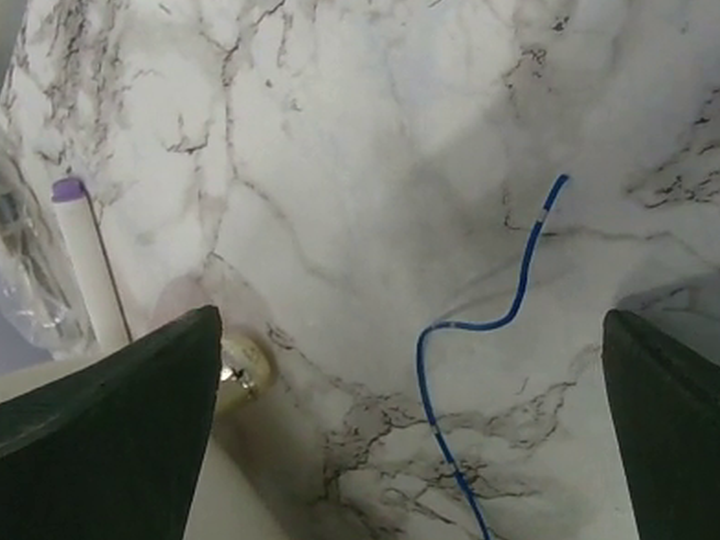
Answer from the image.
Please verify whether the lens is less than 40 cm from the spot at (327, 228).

Yes

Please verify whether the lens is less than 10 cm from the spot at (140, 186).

No

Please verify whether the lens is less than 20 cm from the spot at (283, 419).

No

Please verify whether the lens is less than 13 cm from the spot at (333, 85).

No

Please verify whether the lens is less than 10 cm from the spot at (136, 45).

No

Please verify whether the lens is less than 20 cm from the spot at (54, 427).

Yes

